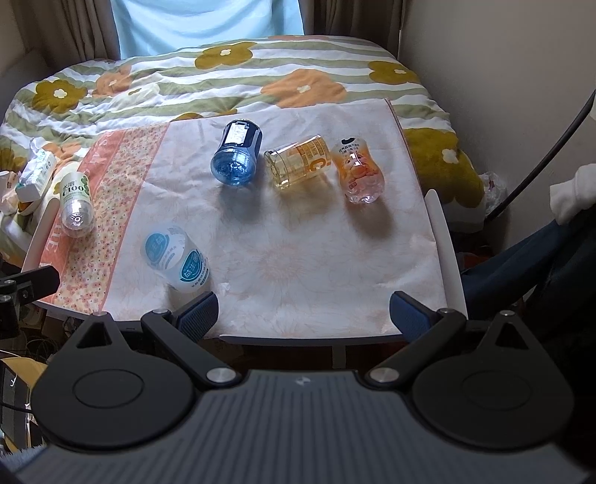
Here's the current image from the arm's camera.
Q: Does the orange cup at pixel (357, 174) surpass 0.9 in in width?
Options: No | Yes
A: Yes
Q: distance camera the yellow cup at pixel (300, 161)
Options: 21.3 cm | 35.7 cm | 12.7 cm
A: 35.7 cm
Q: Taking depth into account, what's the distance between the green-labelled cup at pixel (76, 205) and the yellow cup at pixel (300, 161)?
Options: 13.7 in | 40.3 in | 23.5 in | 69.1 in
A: 13.7 in
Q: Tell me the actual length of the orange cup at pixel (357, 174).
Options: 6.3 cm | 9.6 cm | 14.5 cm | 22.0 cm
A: 9.6 cm
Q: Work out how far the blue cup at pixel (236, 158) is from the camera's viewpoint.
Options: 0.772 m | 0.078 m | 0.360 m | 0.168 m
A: 0.360 m
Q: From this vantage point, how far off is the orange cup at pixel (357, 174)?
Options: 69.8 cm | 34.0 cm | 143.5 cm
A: 34.0 cm
